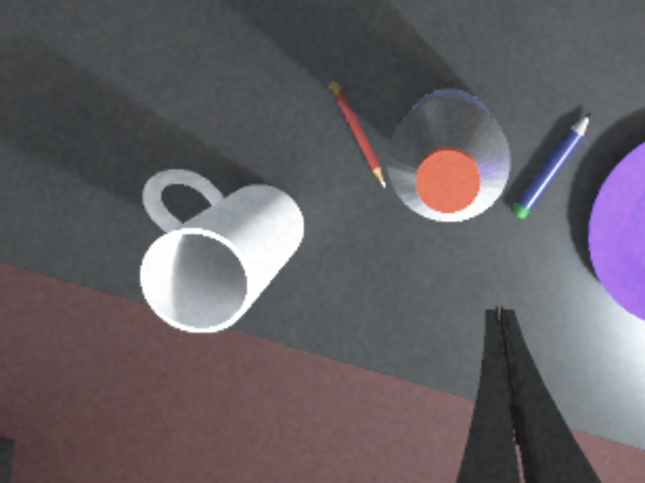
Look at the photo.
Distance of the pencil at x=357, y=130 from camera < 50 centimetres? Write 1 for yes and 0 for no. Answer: 1
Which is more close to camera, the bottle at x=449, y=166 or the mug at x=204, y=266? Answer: bottle
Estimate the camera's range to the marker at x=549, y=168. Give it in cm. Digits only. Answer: 38.6
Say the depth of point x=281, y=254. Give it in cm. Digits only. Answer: 40.5
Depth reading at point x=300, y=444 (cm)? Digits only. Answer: 132.1
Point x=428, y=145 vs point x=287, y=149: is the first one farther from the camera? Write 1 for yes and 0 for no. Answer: 0
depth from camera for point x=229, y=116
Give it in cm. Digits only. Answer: 44.2
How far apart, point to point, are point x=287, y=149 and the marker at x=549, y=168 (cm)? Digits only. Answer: 20.0
